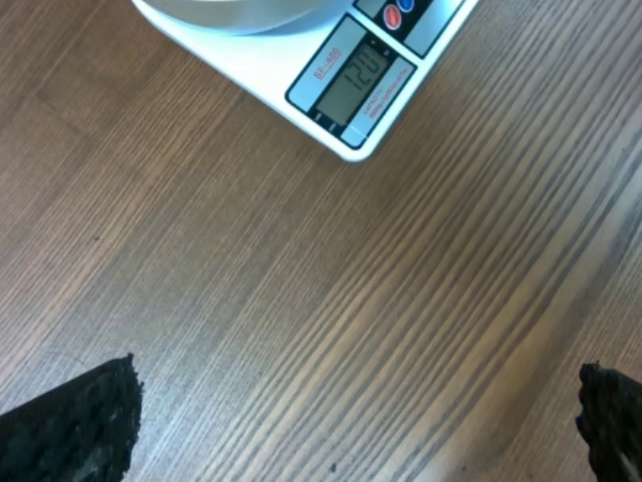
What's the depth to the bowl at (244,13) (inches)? It's 8.5 inches away.
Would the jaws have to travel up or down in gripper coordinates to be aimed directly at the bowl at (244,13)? Go up.
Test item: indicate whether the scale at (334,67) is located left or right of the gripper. My answer: left.
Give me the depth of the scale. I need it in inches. I'd say 11.2 inches.
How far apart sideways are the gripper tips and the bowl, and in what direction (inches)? I'd say 2.3 inches left.
